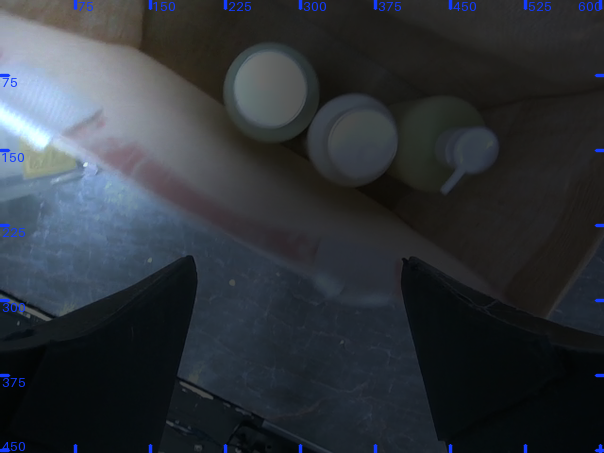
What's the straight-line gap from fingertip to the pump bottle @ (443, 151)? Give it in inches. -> 6
